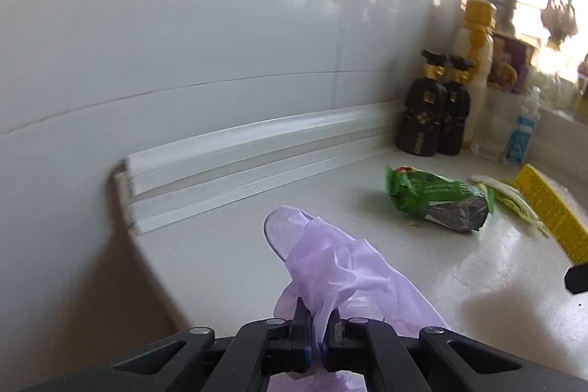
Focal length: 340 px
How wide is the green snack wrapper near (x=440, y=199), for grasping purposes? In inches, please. 1.6
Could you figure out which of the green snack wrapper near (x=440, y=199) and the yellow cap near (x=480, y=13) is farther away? yellow cap
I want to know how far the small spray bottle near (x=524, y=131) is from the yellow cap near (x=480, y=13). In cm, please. 19.3
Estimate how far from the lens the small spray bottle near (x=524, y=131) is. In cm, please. 44.4
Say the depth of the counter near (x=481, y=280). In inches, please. 9.9
